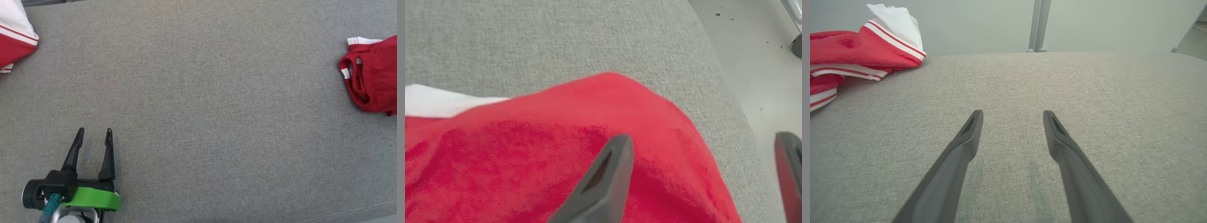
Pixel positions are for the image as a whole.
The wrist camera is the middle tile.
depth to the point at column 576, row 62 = 233 mm
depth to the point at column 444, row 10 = 236 mm
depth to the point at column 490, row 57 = 225 mm
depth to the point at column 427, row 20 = 231 mm
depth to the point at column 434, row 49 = 221 mm
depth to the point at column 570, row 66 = 230 mm
